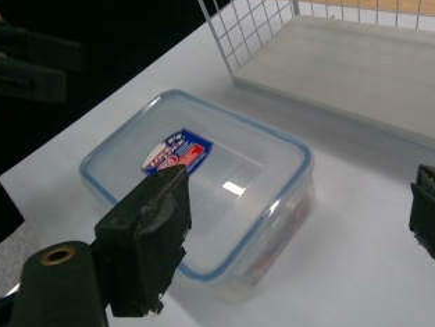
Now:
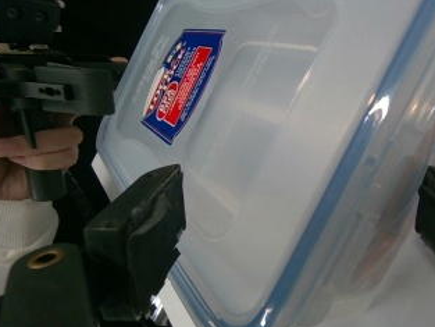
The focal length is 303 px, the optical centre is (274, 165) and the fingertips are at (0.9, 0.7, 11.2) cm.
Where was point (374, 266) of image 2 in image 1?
[257, 271]
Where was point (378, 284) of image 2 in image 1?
[255, 285]
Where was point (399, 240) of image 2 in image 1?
[271, 261]
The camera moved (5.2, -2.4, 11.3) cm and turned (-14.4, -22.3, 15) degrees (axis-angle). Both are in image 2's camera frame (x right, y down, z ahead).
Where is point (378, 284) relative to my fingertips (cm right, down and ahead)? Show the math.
Match in image 1: (255, 285)
Lens distortion: small
Without the rotation = (255, 285) rotated by (14.4, 22.3, -15) degrees = (396, 194)
Disparity in y = 194 − 284 = -90 px
Pixels from centre = 194 − 165 = 29 px
Depth = (focal length × move down − pixels from centre × move ahead) / disparity = (303 × (-2.4) − 29 × 11.3) / (-90) = (-727.2 − 327.7) / (-90) = -1054.9 / (-90) = 11.7 cm
Right of the camera = (x − centre x) × depth / focal length = (378 − 274) × 11.7 / 303 = 4.0 cm
Down from the camera = (y − centre y) × depth / focal length = (284 − 165) × 11.7 / 303 = 4.6 cm
Offset = (right, down, depth) − fingertips = (4.0, 4.6, 11.7) − (0.9, 0.7, 11.2) = (3.1, 3.9, 0.5) cm
Would closing now pinch that exact spot? no
